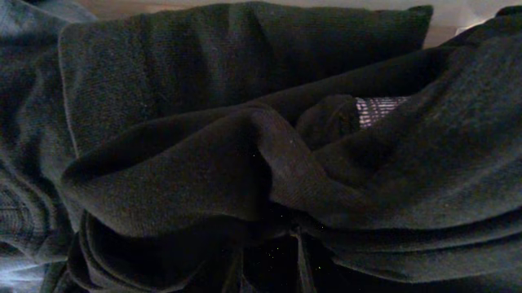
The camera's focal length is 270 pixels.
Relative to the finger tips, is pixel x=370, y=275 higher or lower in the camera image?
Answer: lower
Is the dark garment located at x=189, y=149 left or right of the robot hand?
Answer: left
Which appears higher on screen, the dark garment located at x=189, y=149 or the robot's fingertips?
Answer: the dark garment located at x=189, y=149
